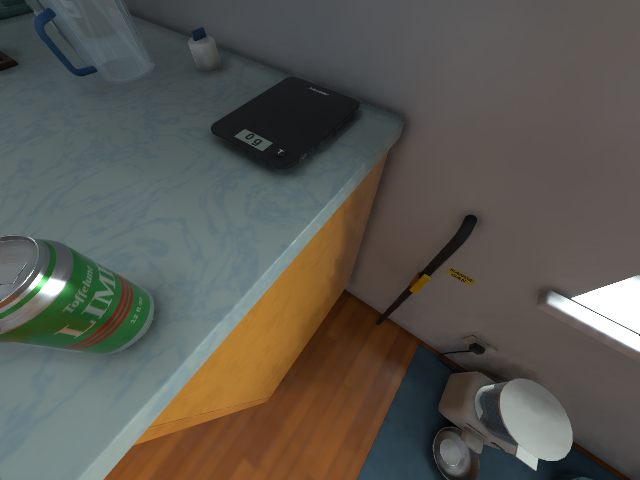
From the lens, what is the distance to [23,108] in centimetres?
44.1

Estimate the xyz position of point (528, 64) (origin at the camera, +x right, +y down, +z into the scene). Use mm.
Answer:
(261, -220, 297)

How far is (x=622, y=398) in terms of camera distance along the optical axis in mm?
609

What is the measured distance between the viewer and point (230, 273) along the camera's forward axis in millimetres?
271

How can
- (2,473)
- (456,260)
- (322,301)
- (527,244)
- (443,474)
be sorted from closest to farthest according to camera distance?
(2,473) → (527,244) → (456,260) → (322,301) → (443,474)

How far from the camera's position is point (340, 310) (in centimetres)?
119.3

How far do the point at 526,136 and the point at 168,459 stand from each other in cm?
142.7

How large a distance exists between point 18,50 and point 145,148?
1.853ft

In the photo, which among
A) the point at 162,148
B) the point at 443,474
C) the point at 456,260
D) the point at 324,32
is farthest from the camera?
the point at 443,474

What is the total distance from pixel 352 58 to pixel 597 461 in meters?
1.607

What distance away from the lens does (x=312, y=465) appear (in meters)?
0.891

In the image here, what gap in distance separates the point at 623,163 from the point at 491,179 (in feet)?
0.474

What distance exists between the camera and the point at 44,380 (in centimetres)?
21.6

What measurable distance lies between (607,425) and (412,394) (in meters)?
0.571

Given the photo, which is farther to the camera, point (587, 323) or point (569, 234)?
point (587, 323)

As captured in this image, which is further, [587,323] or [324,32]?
[587,323]

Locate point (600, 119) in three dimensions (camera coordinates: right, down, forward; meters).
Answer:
(0.348, -0.149, 0.294)

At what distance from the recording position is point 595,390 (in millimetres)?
649

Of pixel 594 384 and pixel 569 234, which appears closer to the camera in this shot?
pixel 569 234

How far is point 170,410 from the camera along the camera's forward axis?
0.916 feet

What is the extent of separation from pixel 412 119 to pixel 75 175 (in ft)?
1.801

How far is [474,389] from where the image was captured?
83.3 centimetres

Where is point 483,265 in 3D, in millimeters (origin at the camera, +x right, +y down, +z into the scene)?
(394, 61, 572)
